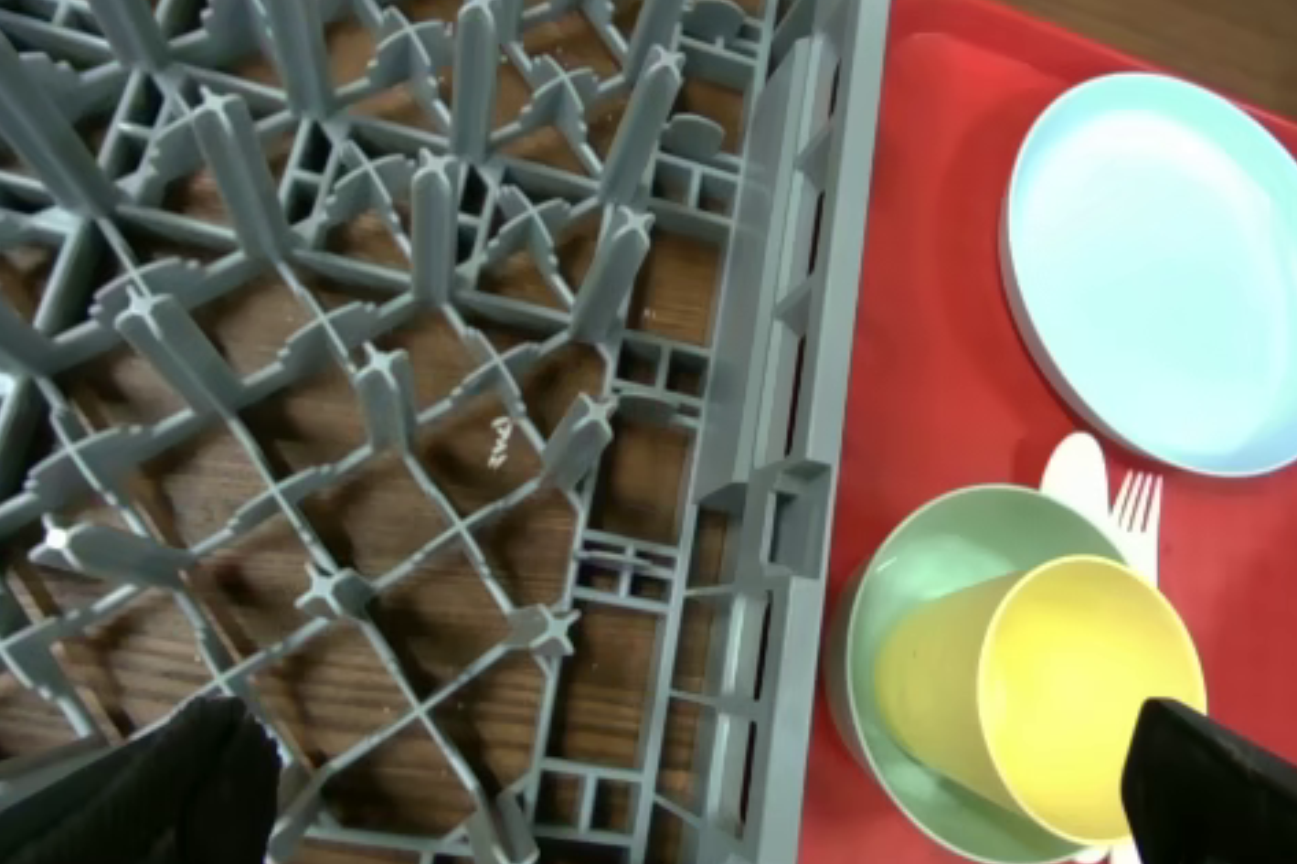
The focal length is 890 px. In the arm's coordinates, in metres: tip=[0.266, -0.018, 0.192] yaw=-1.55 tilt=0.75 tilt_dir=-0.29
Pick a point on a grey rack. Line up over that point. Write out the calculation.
Grey rack: at (37, 94)
Going straight down, the gripper lands at: (525, 687)
Offset right in the picture ≈ -0.135 m
Offset up in the picture ≈ 0.144 m
Picture right, in the arm's axes = (cos(yaw), sin(yaw)) = (cos(-1.55), sin(-1.55)) = (0.021, -1.000)
Picture up, in the arm's axes = (-sin(yaw), cos(yaw)) = (1.000, 0.021)
Move = offset right × picture right + offset up × picture up = -0.135 × (0.021, -1.000) + 0.144 × (1.000, 0.021) = (0.141, 0.138) m
Target = tip + move = (0.266, -0.018) + (0.141, 0.138) = (0.407, 0.120) m
Distance to move = √(0.141² + 0.138²) = 0.197 m
Lined up before the move (within 0.02 m)? 0.197 ≥ 0.02, so no
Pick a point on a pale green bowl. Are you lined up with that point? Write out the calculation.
Pale green bowl: at (994, 528)
Going straight down, the gripper lands at: (525, 687)
Offset right in the picture ≈ 0.154 m
Offset up in the picture ≈ 0.054 m
Picture right, in the arm's axes = (cos(yaw), sin(yaw)) = (cos(-1.55), sin(-1.55)) = (0.021, -1.000)
Picture up, in the arm's axes = (-sin(yaw), cos(yaw)) = (1.000, 0.021)
Move = offset right × picture right + offset up × picture up = 0.154 × (0.021, -1.000) + 0.054 × (1.000, 0.021) = (0.057, -0.153) m
Target = tip + move = (0.266, -0.018) + (0.057, -0.153) = (0.323, -0.171) m
Distance to move = √(0.057² + (-0.153)²) = 0.163 m
Lined up (within 0.02 m)? 0.163 ≥ 0.02, so no
